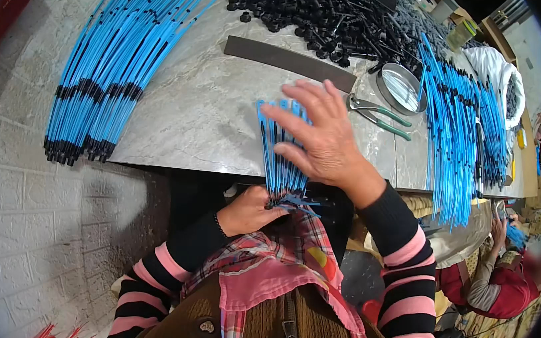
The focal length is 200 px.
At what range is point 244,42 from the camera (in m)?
0.32

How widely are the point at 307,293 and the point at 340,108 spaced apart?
25.0cm

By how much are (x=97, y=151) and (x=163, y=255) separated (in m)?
0.21

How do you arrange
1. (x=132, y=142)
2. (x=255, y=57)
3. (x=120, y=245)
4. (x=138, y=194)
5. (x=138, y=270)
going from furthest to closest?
1. (x=138, y=194)
2. (x=120, y=245)
3. (x=255, y=57)
4. (x=132, y=142)
5. (x=138, y=270)

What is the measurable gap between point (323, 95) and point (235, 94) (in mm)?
149

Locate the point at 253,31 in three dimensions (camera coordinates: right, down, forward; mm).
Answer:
(-31, -276, 340)

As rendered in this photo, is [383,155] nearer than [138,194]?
Yes

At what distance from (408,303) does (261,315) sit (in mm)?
195

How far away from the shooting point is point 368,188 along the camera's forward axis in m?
0.24

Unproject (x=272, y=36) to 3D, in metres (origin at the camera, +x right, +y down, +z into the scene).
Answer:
(0.006, -0.261, 0.343)

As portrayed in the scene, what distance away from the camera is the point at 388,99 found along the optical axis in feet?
1.17

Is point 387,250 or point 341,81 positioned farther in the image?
point 341,81

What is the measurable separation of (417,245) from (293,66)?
0.35m

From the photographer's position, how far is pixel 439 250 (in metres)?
0.45

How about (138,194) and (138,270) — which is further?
(138,194)

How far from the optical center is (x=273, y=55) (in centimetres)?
32.0

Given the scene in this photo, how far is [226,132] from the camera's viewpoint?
304 millimetres

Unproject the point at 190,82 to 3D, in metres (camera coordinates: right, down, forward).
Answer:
(-0.137, -0.151, 0.309)

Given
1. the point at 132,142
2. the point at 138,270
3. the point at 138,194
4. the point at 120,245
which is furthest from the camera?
the point at 138,194

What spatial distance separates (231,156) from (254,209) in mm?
85

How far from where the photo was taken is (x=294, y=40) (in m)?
0.35

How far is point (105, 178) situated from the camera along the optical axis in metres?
0.45

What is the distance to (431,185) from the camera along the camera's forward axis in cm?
34.3
